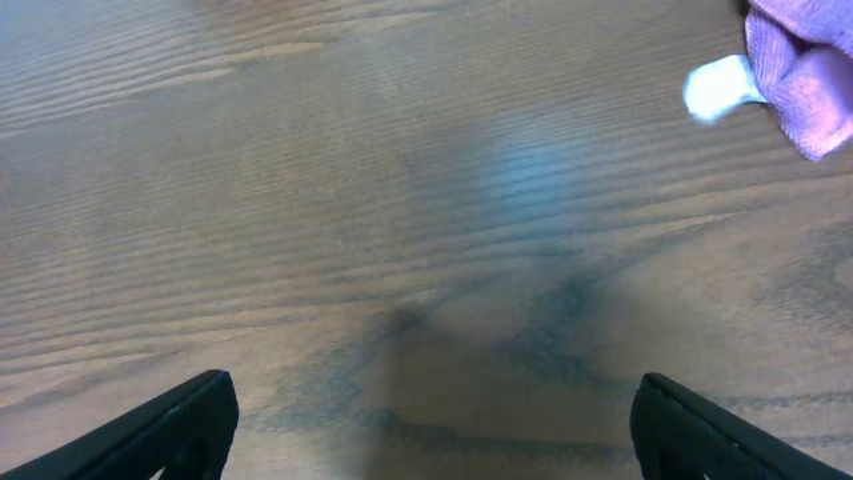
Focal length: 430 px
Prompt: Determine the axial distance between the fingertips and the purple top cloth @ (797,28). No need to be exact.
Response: Approx. 161 mm.

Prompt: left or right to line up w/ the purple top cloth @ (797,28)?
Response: Right!

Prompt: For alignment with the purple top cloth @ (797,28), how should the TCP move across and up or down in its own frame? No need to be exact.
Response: Right by 179 mm and up by 73 mm.

